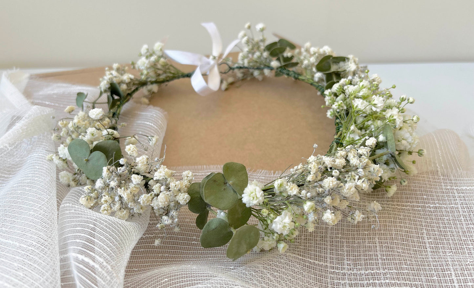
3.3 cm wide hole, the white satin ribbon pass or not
no
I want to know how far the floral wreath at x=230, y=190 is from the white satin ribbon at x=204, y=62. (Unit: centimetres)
16.6 cm
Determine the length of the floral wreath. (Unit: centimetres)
23.3 cm
